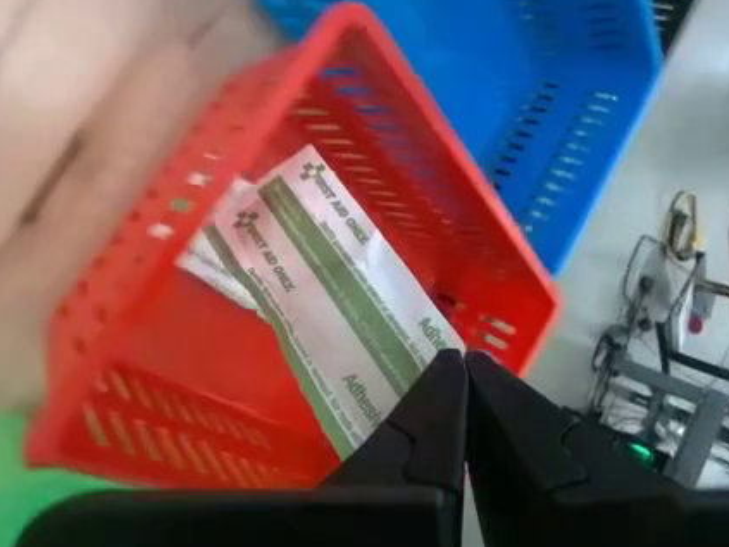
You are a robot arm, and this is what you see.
Prompt: Need to know how much deeper the spot at pixel 641,394 is than the spot at pixel 409,465. Use centimetres.
Response: 276.4 cm

Prompt: Need to know how much deeper the spot at pixel 595,142 is than the red bin at pixel 118,333. Use centimetres.
Response: 11.7 cm

Prompt: Need to know how much deeper the spot at pixel 586,71 is than the spot at pixel 469,389. Use centimetres.
Response: 15.2 cm

Prompt: Need to know how much deeper the spot at pixel 721,308 is than the spot at pixel 648,195. Use centimetres.
Response: 82.4 cm

